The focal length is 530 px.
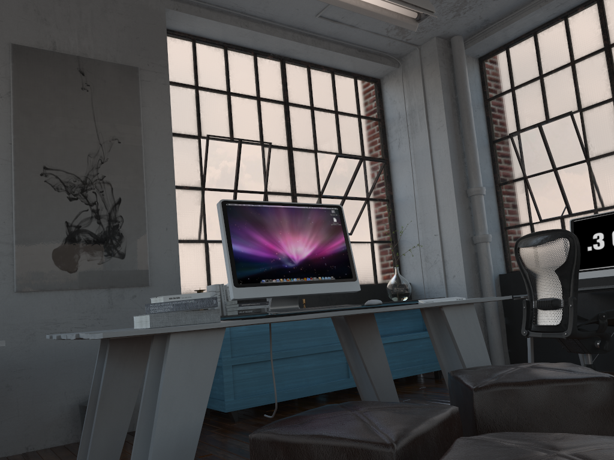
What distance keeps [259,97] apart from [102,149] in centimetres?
172

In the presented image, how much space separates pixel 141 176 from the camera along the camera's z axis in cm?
387

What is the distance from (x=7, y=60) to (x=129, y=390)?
245 cm

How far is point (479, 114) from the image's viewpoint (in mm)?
5434

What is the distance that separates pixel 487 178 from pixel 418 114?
94 cm

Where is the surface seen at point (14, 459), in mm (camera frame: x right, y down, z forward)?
(-1701, 1246, 3087)

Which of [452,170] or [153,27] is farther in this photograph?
[452,170]

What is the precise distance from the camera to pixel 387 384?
3.30m

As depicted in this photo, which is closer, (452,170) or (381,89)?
(452,170)

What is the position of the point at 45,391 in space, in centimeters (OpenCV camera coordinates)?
(-164, 92, 333)

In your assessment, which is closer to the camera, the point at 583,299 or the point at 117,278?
the point at 117,278

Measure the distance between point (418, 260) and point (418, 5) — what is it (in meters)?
2.63

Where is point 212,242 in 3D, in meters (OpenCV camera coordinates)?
(-0.79, -0.02, 4.47)

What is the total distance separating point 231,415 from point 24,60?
2753mm

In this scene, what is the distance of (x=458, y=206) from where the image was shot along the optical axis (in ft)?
16.5

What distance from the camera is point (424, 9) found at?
11.5ft

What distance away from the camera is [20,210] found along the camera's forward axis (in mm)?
3390

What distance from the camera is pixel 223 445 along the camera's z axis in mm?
2960

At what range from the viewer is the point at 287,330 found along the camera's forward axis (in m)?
3.90

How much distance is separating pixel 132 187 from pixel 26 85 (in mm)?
929

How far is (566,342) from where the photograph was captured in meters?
3.40

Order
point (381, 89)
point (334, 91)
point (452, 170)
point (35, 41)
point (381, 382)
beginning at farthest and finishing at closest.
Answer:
point (381, 89), point (334, 91), point (452, 170), point (35, 41), point (381, 382)

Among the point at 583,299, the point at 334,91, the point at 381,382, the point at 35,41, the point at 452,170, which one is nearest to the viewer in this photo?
the point at 381,382
